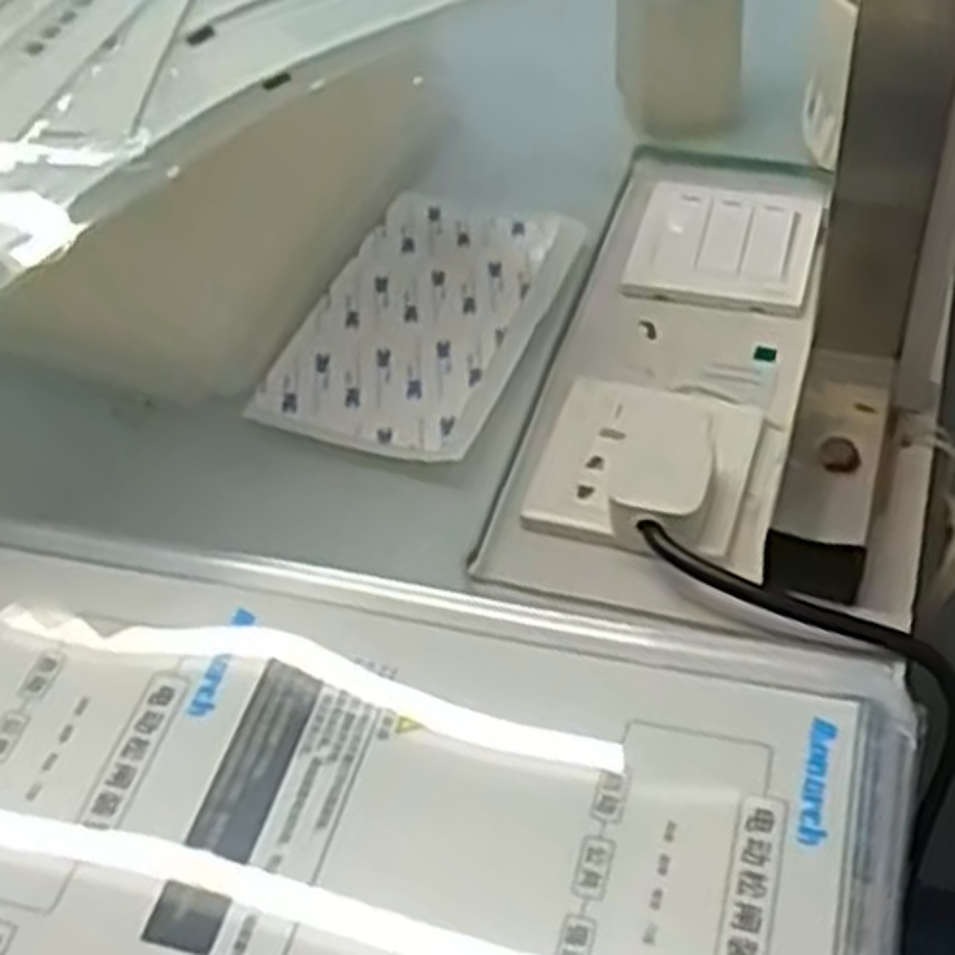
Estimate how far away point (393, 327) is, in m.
0.596
